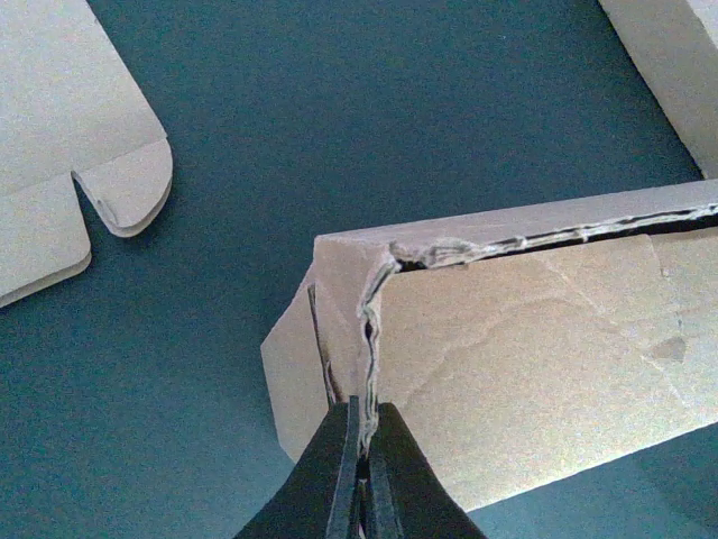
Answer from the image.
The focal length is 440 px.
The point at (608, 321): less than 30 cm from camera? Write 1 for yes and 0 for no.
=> 1
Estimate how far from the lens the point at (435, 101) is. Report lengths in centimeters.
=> Approximately 35.7 cm.
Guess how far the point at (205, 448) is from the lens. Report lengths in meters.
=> Around 0.250 m.
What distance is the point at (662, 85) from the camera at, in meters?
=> Depth: 0.427 m.
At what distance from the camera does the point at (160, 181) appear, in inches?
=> Somewhere near 10.7 in.
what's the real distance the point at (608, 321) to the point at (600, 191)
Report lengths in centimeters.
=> Approximately 30.5 cm.
